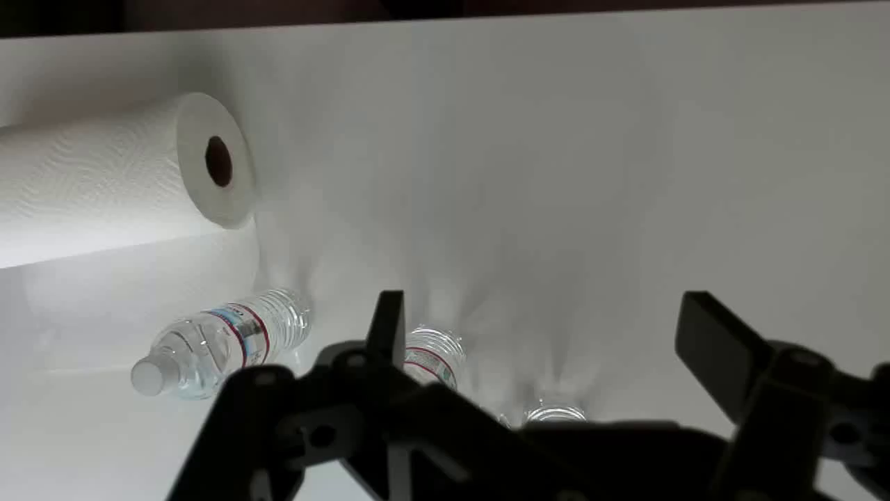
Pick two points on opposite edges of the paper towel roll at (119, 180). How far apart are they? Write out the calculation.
True span ≈ 10.9 cm
Edges: (108, 115), (130, 244)
Apparent span = √((130 - 108)² + (244 - 115)²) = 131 px
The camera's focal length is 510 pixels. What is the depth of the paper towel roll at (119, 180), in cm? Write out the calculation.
Distance from the camera = focal length · true span / apparent span = 510 · 10.9 / 131 = 42.4 cm
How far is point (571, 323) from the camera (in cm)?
49.9
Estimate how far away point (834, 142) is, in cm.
44.9
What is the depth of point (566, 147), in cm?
48.2
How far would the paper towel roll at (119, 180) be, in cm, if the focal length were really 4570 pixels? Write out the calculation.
Distance from the camera = focal length · true span / apparent span = 4570 · 10.9 / 131 = 380.3 cm
